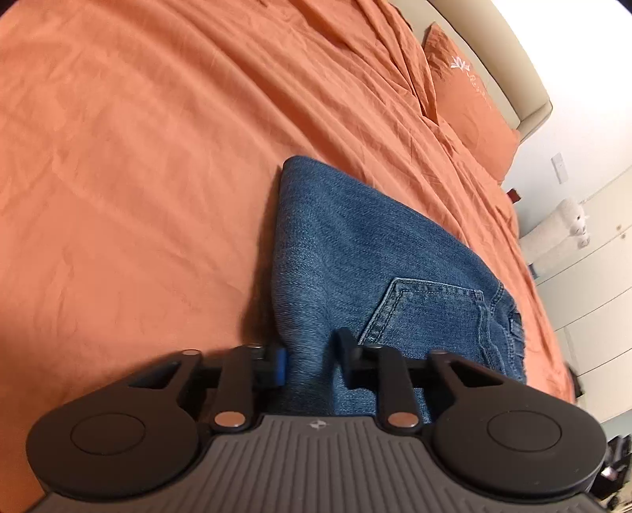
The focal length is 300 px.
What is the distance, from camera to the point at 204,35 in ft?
0.648

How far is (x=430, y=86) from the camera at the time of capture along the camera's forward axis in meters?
0.653

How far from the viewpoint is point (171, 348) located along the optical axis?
0.330 ft

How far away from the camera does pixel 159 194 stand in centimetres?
12.2

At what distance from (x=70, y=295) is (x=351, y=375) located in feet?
0.355

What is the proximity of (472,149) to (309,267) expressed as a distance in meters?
1.014

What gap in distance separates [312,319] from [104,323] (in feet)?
0.286

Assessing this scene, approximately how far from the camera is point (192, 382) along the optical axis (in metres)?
0.077

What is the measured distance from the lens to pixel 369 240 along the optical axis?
0.182 m

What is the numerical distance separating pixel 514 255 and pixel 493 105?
69.3 cm

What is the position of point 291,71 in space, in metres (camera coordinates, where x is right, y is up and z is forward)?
(-0.031, 0.224, 0.289)

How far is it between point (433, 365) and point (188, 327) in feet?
0.308

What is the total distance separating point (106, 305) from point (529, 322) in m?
0.682

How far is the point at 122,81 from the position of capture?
0.129 meters

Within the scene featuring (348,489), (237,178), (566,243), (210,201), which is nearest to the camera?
(348,489)

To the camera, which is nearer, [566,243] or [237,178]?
[237,178]

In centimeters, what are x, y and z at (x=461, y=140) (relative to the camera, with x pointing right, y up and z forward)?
(49.6, 42.1, 86.0)

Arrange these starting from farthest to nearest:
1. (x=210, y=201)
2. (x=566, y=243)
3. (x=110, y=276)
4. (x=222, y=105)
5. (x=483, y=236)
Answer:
(x=566, y=243), (x=483, y=236), (x=222, y=105), (x=210, y=201), (x=110, y=276)

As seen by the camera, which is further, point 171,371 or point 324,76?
point 324,76

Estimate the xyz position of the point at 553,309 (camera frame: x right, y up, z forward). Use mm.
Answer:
(1802, -366, 1683)

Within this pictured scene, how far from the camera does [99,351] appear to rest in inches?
3.09

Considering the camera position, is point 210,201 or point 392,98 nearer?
point 210,201

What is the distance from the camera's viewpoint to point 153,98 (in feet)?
0.465
